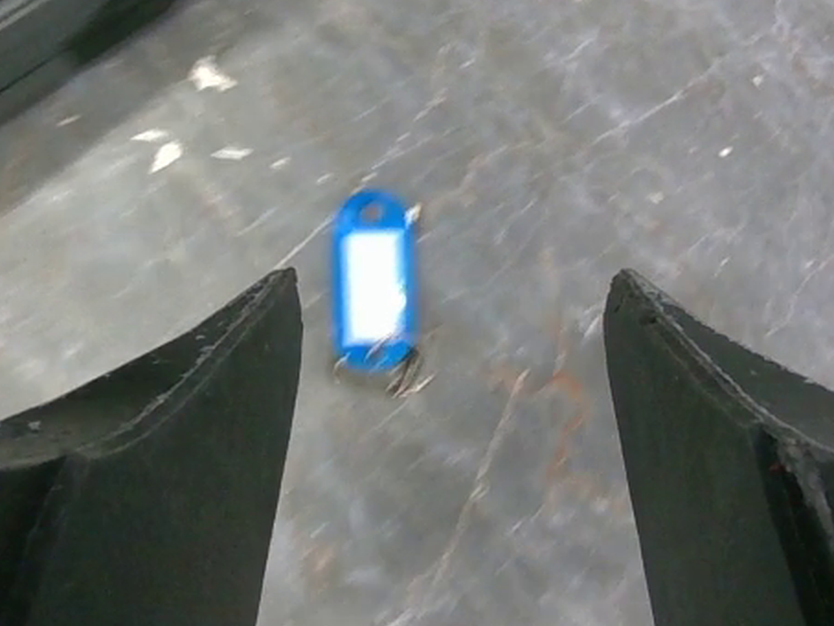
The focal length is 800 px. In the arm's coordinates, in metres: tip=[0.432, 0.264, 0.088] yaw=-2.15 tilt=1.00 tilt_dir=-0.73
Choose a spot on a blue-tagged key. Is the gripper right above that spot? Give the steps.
Blue-tagged key: at (373, 287)
Where the gripper would land: (396, 281)
Offset right in the image: about -0.006 m
Offset up in the image: about -0.002 m
Image right, in the arm's axes = (cos(yaw), sin(yaw)) = (cos(-2.15), sin(-2.15)) = (-0.547, -0.837)
Image up, in the arm's axes = (-sin(yaw), cos(yaw)) = (0.837, -0.547)
Move = offset right * image right + offset up * image up = -0.006 * (-0.547, -0.837) + (-0.002) * (0.837, -0.547) = (0.002, 0.006) m
Goal = tip + move = (0.432, 0.264) + (0.002, 0.006) = (0.434, 0.270) m
Distance to move = sqrt(0.002^2 + 0.006^2) = 0.006 m
Lined up (within 0.02 m)? 0.006 < 0.02, so yes
